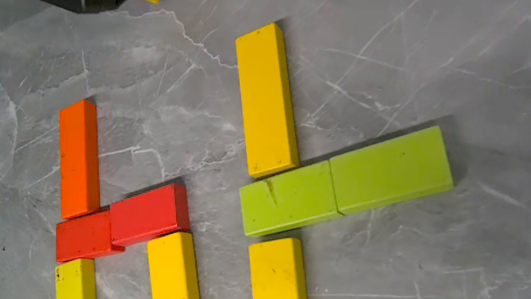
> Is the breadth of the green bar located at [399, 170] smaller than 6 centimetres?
yes
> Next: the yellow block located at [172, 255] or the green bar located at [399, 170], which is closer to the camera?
green bar
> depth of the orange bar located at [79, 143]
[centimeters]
35.5
